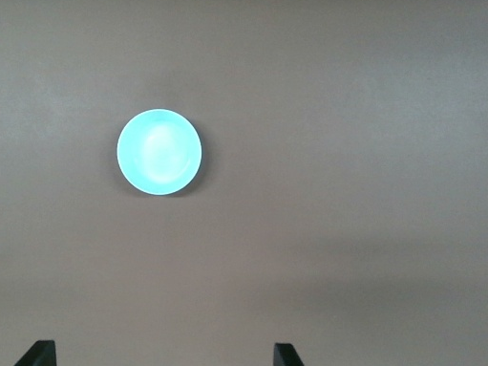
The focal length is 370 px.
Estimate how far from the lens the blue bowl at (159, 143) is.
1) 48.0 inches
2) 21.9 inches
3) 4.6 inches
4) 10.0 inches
2) 21.9 inches

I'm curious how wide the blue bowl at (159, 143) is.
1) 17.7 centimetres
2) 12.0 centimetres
2) 12.0 centimetres

